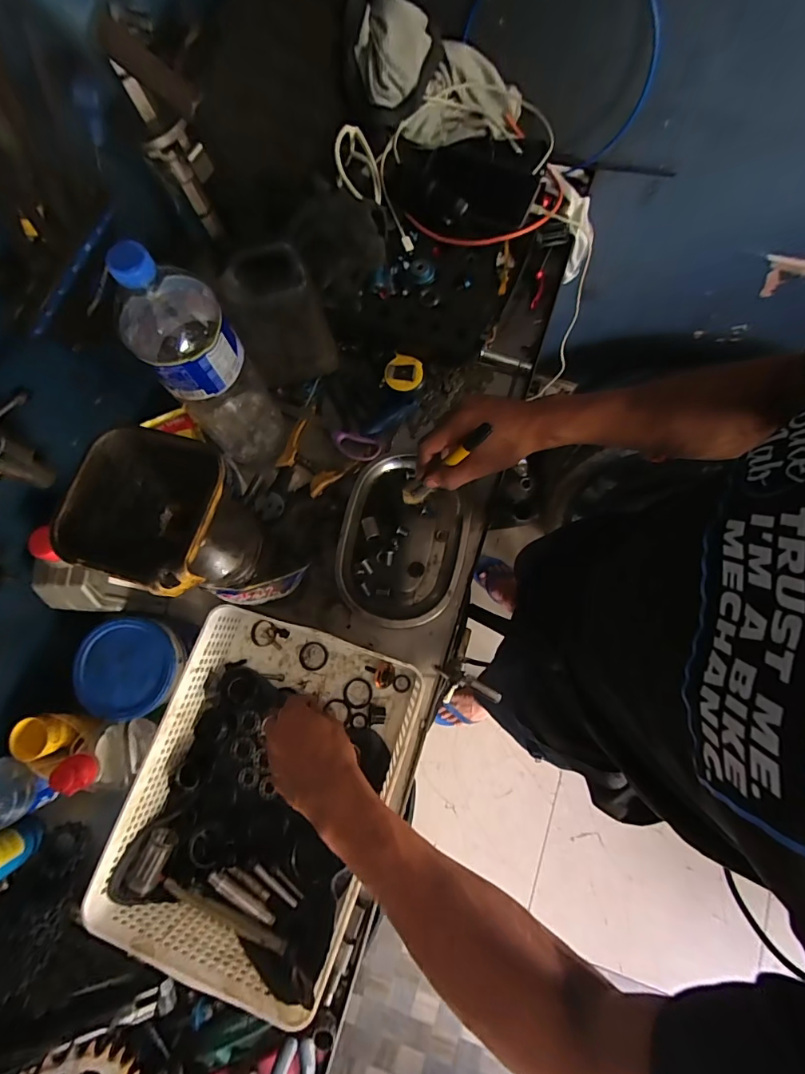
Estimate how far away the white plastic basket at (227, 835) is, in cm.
49.1
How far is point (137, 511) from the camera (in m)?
0.270
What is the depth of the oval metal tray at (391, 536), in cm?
57.3
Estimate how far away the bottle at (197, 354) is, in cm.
47.7
